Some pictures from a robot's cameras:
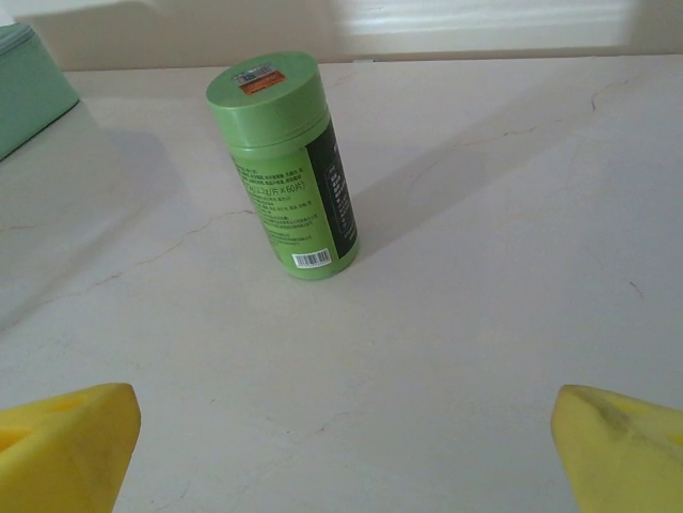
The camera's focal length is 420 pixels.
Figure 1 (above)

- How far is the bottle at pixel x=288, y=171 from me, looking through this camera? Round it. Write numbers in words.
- Eighteen centimetres
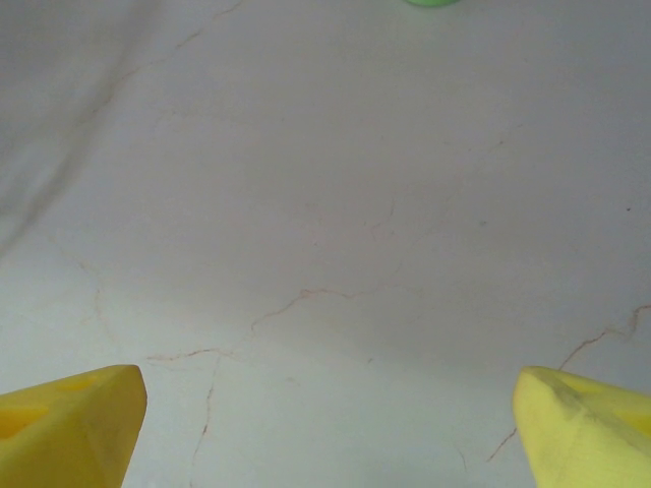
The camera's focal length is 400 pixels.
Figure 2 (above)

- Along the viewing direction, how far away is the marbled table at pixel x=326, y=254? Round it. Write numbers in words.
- Nineteen centimetres
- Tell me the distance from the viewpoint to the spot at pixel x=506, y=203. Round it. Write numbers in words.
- Eighteen centimetres
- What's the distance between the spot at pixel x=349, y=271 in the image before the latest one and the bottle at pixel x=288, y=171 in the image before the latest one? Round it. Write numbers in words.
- Eight centimetres
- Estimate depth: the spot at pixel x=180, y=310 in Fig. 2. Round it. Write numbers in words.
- Nineteen centimetres
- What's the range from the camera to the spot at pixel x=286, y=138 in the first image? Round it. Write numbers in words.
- Seventeen centimetres
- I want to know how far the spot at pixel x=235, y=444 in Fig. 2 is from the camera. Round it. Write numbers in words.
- Seventeen centimetres
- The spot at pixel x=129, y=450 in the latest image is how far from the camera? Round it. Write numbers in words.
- Nine centimetres
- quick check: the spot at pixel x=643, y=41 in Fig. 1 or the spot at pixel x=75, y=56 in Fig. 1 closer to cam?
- The spot at pixel x=643, y=41 in Fig. 1
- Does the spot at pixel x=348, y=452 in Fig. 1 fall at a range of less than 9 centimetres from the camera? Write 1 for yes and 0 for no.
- 0
